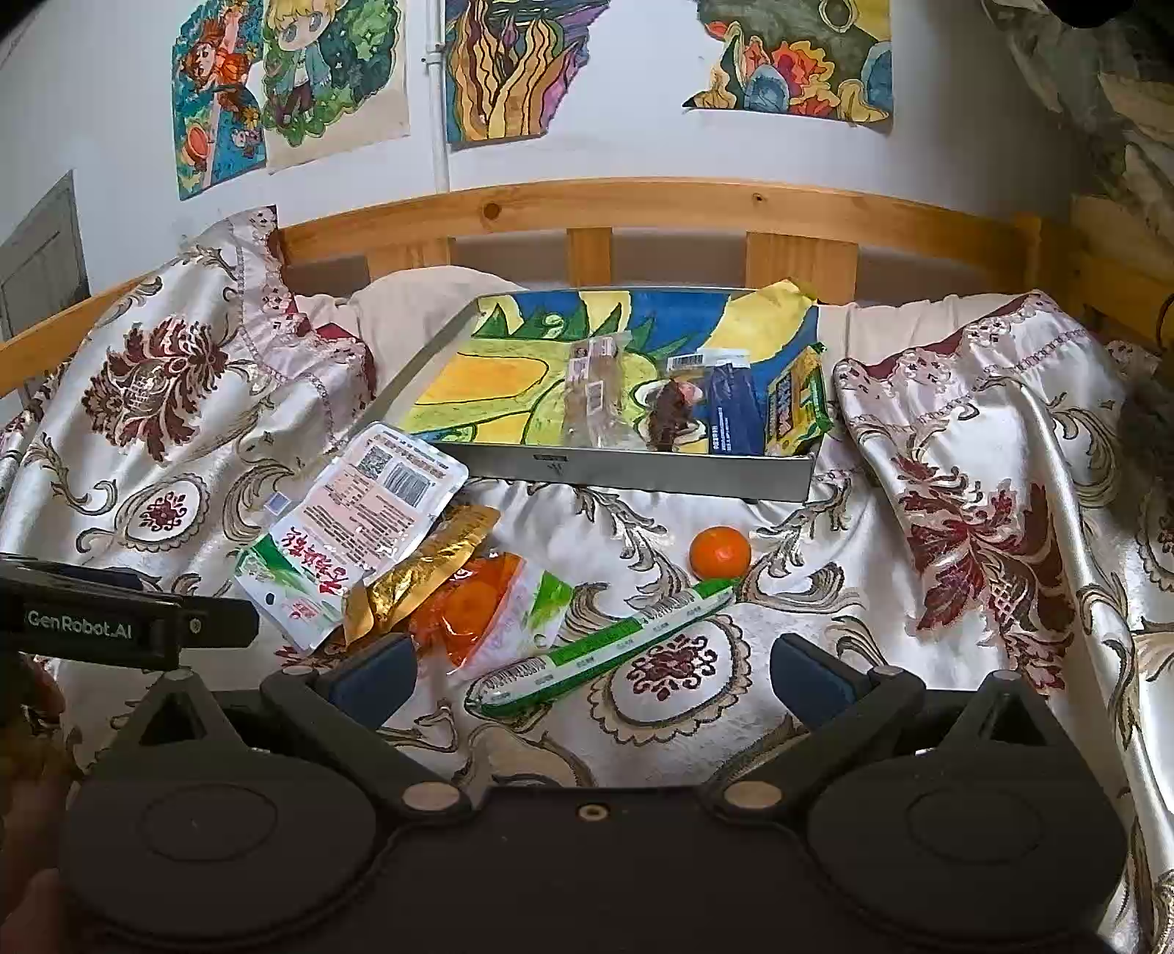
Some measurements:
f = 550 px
For the small orange ball-like snack at pixel (719, 551), the width is 3.3 centimetres.
The small orange ball-like snack at pixel (719, 551) appears at a camera distance of 28.4 centimetres.
